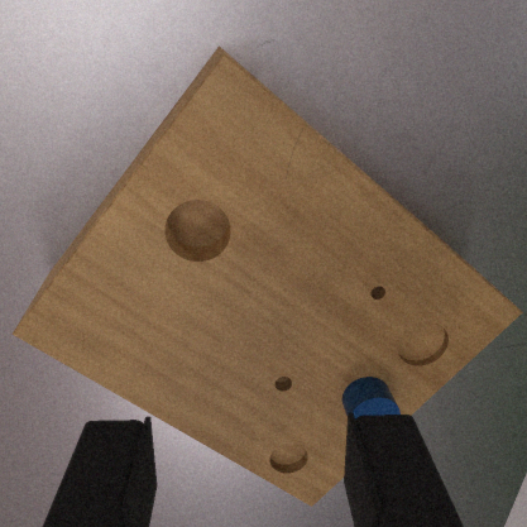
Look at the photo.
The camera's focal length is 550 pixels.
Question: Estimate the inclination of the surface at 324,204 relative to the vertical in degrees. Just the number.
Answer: 90

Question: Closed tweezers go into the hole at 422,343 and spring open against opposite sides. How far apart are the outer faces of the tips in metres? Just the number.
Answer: 0.019

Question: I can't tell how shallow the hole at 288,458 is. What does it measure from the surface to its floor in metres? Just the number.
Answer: 0.005

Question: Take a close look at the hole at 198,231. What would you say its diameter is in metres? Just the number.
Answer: 0.021

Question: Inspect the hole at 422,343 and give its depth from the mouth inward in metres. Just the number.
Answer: 0.003

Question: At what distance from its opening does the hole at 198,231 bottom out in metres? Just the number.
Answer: 0.013

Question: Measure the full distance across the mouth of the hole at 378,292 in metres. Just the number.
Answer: 0.005

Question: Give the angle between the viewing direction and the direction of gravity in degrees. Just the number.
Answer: 24

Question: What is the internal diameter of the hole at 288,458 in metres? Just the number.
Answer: 0.015

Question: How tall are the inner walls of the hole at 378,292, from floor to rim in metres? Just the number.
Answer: 0.008

